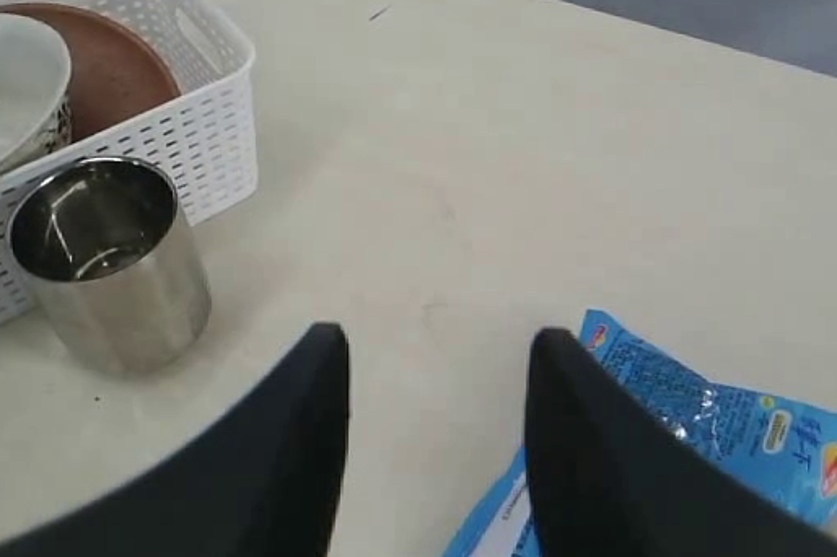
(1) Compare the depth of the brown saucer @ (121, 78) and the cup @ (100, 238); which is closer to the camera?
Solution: the cup
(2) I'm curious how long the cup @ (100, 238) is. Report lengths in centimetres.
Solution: 9.5 cm
